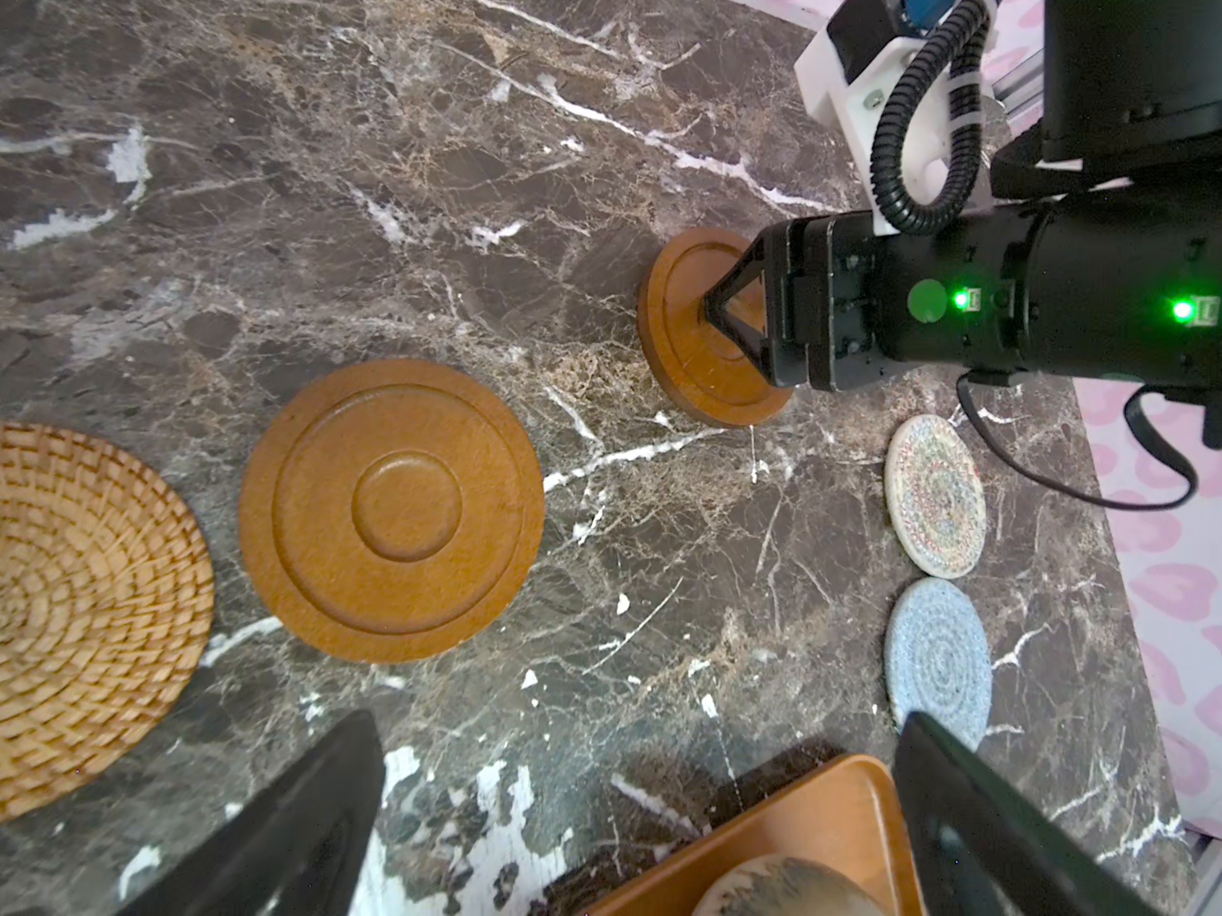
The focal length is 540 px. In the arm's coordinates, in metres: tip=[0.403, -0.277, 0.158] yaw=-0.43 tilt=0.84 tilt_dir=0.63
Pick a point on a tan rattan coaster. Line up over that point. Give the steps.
Tan rattan coaster: pixel (25, 619)
Where the gripper would land: (453, 649)
Gap right in the image ≈ -0.125 m
Gap up in the image ≈ 0.015 m
Image right, in the arm's axes = (cos(yaw), sin(yaw)) = (cos(-0.43), sin(-0.43)) = (0.909, -0.417)
Image up, in the arm's axes = (-sin(yaw), cos(yaw)) = (0.417, 0.909)
Move = gap right × image right + gap up × image up = -0.125 × (0.909, -0.417) + 0.015 × (0.417, 0.909) = (-0.107, 0.066) m
Target = tip + move = (0.403, -0.277) + (-0.107, 0.066) = (0.296, -0.211) m
Distance to move = √((-0.107)² + 0.066²) = 0.126 m
Lined up already (within 0.02 m)? 0.126 ≥ 0.02, so no
